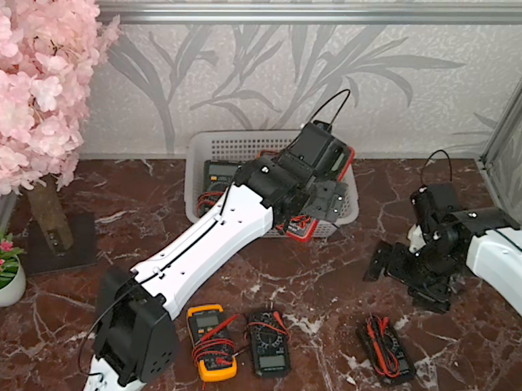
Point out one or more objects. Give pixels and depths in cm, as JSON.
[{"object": "small yellow multimeter", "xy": [214, 352], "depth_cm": 87.2}, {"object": "black tree base plate", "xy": [38, 252], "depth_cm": 104.8}]
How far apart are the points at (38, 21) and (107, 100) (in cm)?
46.0
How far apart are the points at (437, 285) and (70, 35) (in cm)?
66.4
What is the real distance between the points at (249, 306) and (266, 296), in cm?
3.9
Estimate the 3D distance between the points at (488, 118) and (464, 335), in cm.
54.4
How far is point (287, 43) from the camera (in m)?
1.044
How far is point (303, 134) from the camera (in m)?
0.675
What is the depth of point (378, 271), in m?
0.806
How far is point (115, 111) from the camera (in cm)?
117.4
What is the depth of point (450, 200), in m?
0.713
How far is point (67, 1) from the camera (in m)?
0.700
